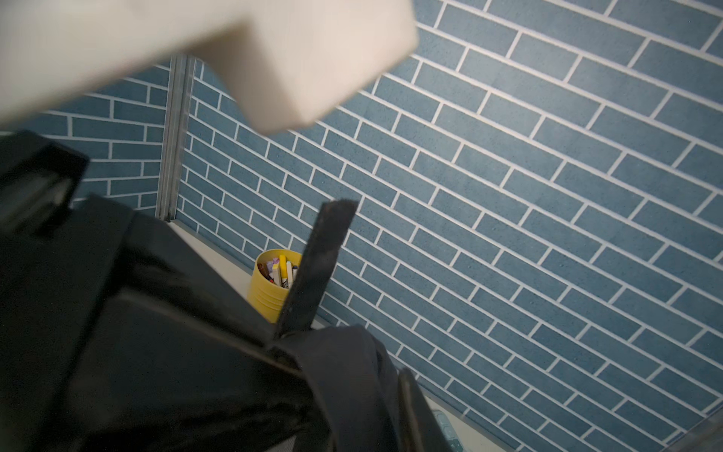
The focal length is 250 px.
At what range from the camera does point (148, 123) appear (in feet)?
1.94

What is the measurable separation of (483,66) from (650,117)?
25.5 centimetres

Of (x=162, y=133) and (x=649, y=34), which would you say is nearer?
(x=649, y=34)

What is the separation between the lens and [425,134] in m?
0.48

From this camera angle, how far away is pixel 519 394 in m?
0.53

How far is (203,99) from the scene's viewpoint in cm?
61.5

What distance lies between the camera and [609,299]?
0.44 m

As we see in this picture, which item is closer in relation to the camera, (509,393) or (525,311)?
(525,311)

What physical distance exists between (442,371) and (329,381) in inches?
23.34

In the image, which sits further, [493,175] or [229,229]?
[229,229]

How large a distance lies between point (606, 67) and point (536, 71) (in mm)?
93

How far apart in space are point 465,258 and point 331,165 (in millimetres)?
330

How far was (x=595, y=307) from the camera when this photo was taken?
449 millimetres

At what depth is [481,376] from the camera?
545mm

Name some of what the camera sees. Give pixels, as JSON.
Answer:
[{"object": "strap", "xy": [320, 266]}]

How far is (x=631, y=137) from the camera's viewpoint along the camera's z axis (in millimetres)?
394

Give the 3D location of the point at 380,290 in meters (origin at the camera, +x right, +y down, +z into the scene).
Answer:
(0.036, 0.121, 0.578)

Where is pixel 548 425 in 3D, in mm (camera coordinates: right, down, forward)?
(374, 365, 517)
